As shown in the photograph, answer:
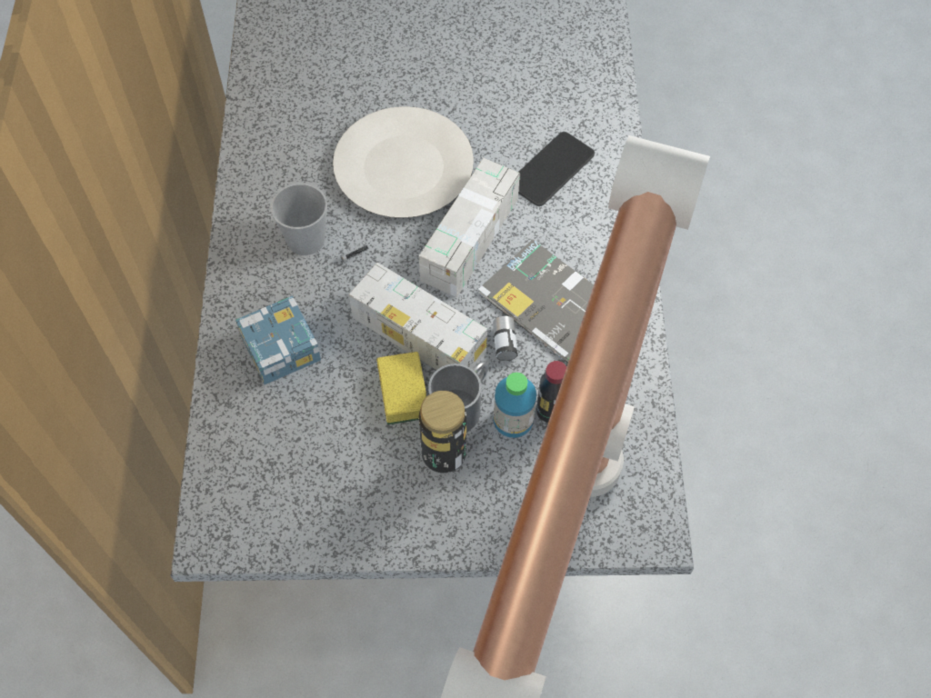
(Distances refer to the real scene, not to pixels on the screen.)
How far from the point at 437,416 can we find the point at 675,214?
52.6cm

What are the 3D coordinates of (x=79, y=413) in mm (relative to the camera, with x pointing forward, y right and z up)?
(1515, -518, -86)

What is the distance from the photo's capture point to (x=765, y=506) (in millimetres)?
2340

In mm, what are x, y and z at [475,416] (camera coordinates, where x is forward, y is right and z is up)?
(1652, 15, -99)

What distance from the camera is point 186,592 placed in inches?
83.06

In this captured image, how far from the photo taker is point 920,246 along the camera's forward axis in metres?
2.66

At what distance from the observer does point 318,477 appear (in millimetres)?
1634

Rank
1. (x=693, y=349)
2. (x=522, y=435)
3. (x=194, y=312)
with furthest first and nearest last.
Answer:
(x=693, y=349), (x=194, y=312), (x=522, y=435)

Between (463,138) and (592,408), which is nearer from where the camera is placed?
(592,408)

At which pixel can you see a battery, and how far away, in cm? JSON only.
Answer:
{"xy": [505, 338], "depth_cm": 171.1}

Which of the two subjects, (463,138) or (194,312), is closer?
(463,138)

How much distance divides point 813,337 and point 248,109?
1350 millimetres

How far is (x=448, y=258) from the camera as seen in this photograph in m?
1.73

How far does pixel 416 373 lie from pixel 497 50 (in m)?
0.70

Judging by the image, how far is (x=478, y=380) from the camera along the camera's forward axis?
5.323 ft

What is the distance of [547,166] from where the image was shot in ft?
6.25

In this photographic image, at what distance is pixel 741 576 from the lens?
2.27m

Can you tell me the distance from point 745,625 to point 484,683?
4.440 ft

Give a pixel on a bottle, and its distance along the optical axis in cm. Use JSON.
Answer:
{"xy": [549, 389], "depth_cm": 159.6}
